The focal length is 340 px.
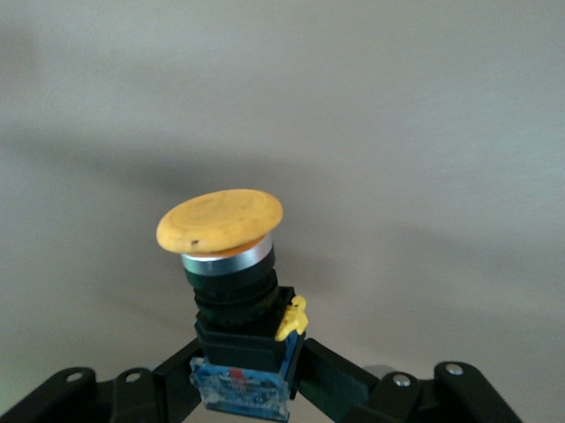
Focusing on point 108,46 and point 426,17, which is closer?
point 426,17

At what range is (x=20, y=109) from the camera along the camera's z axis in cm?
32.0

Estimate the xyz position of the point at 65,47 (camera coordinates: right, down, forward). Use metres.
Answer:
(-0.193, -0.147, 0.299)

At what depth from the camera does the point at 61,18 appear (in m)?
0.295

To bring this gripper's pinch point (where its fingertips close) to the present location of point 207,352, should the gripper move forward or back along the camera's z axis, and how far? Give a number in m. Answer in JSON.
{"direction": "back", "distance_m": 0.055}

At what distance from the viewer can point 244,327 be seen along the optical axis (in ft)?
0.343

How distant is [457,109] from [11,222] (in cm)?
42.2

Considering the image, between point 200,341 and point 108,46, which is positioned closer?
point 200,341

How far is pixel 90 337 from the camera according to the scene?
34.4cm

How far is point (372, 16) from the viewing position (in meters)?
0.243

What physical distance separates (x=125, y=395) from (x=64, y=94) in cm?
30.6

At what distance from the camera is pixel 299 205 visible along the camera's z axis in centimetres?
27.6

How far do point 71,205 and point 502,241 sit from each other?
372 millimetres

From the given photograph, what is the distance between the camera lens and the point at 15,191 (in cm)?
33.6

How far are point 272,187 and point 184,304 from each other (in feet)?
0.454

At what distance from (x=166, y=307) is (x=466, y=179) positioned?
27.7cm

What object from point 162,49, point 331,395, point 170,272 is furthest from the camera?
point 170,272

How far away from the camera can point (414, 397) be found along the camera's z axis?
3.83 inches

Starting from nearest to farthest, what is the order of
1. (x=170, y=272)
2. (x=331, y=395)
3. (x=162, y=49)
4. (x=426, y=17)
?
1. (x=331, y=395)
2. (x=426, y=17)
3. (x=162, y=49)
4. (x=170, y=272)

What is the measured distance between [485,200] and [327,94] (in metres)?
0.139

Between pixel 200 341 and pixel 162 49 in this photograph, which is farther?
pixel 162 49

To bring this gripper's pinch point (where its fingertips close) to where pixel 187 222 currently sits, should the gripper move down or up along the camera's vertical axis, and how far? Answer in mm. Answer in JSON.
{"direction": "up", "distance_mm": 57}

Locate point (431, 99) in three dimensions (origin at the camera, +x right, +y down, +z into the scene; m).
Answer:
(0.105, -0.082, 0.244)

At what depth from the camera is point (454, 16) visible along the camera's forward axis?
0.233 meters

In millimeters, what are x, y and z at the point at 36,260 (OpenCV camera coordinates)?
(-252, 48, 344)

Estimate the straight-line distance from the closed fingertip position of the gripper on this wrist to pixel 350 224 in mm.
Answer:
134

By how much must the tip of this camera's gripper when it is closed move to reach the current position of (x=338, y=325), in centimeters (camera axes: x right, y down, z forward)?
(5.6, 3.5, 12.1)
